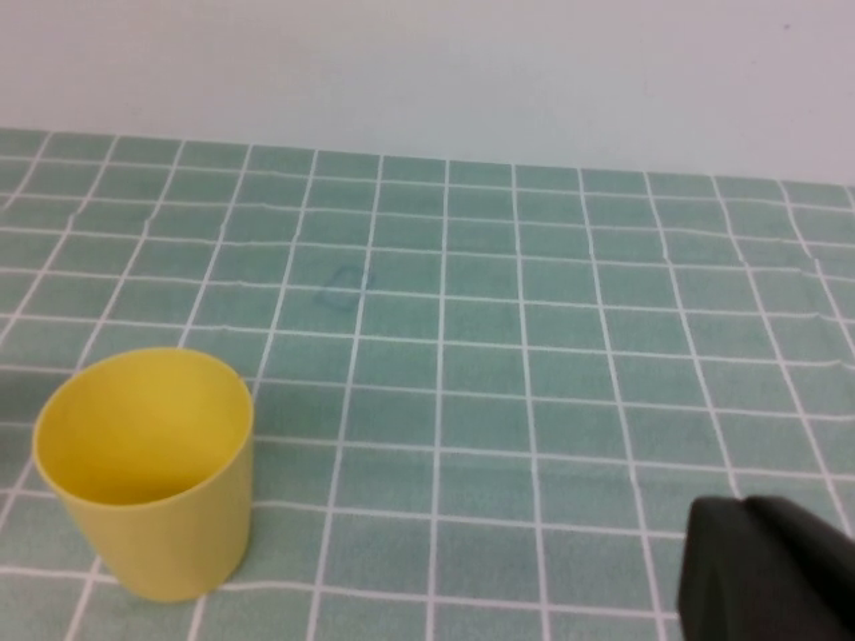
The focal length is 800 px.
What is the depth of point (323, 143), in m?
0.610
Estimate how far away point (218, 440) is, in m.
0.346
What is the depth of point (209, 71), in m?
0.572
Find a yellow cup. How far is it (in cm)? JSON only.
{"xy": [147, 469], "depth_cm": 35.4}
